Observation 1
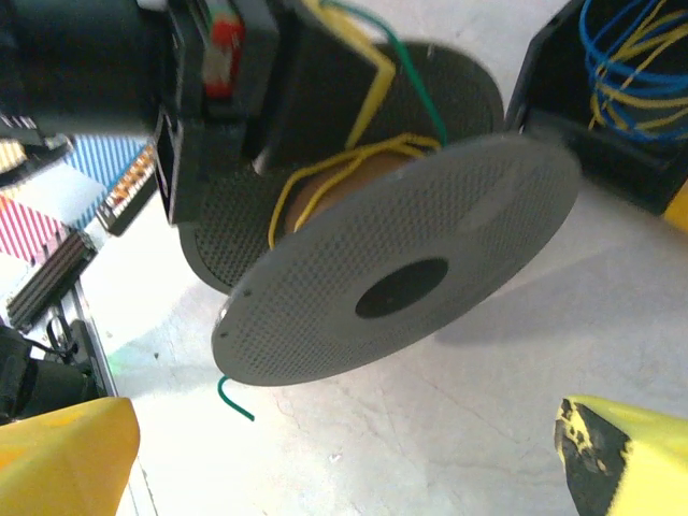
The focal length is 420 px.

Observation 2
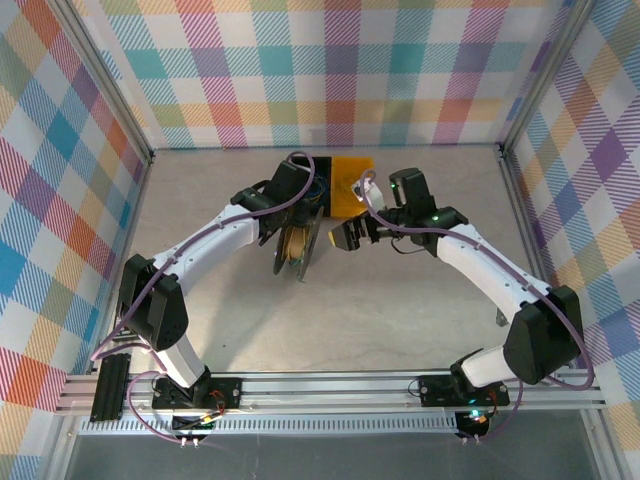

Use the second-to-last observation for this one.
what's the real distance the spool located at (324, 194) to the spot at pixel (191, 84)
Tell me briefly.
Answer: About 105 millimetres, straight-line.
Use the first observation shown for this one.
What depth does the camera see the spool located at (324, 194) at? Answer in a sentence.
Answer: The depth is 205 millimetres.
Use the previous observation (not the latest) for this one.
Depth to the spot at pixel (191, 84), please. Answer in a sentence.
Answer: I'd say 105 millimetres.
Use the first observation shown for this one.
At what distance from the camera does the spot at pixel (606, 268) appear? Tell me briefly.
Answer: Somewhere near 271 millimetres.
